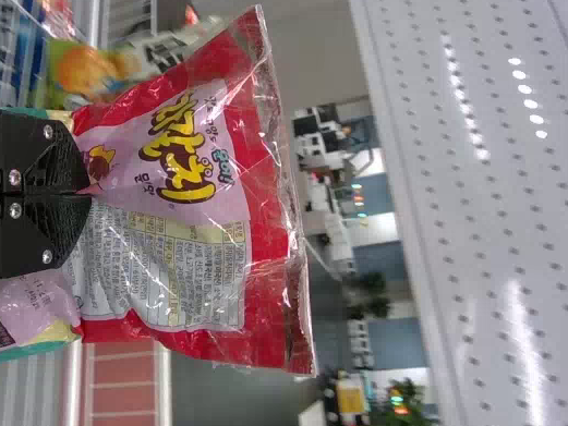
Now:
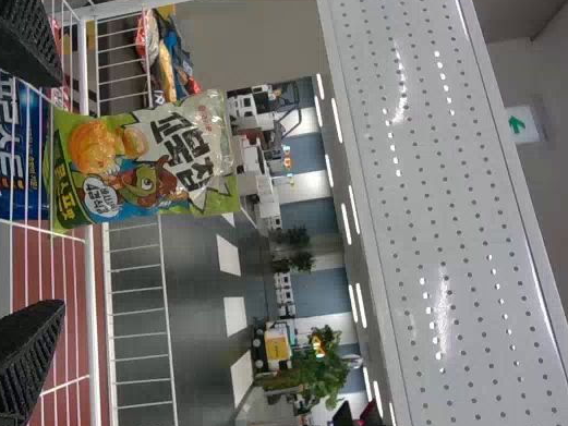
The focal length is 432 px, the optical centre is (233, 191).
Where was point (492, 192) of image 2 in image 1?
[554, 89]
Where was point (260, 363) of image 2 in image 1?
[332, 416]
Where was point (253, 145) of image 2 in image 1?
[321, 183]
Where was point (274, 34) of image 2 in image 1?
[330, 51]
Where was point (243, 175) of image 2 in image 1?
[311, 214]
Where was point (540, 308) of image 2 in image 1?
out of view
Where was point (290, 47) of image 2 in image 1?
[348, 64]
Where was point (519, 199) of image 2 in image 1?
out of view
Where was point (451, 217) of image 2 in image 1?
[499, 124]
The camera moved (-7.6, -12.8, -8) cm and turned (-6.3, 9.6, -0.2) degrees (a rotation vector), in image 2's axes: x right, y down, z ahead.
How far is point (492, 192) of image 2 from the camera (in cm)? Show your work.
In image 1: (554, 89)
Lens distortion: small
With the camera's turn undone = (554, 89) rotated by (6.3, -9.6, 0.2) degrees = (461, 51)
Disparity in y = 51 − 192 = -141 px
Pixels from centre = 51 − 191 = -140 px
Depth = (focal length × move down − pixels from centre × move ahead) / disparity = (432 × (-12.8) − (-140) × (-8)) / (-141) = (-5529.6 − 1120) / (-141) = -6649.6 / (-141) = 47.2 cm
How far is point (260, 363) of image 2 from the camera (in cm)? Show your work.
In image 1: (332, 416)
Lens distortion: small
With the camera's turn undone = (332, 416) rotated by (6.3, -9.6, 0.2) degrees = (254, 355)
Disparity in y = 355 − 363 = -8 px, too small to triangulate
Depth by eye ≈ 706.9 cm
